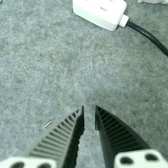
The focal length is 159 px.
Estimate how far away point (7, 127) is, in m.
0.143
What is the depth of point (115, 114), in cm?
14.3
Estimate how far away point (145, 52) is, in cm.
14.8
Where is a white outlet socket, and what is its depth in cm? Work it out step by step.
Location: (99, 10)
Edge pixels: (78, 15), (122, 15)
Size in pixels = 122 − 78 = 44 px
Physical size ≈ 4.1 cm
Distance from the camera = focal length × physical size / size in pixels = 159 × 4.1 / 44 = 14.8 cm
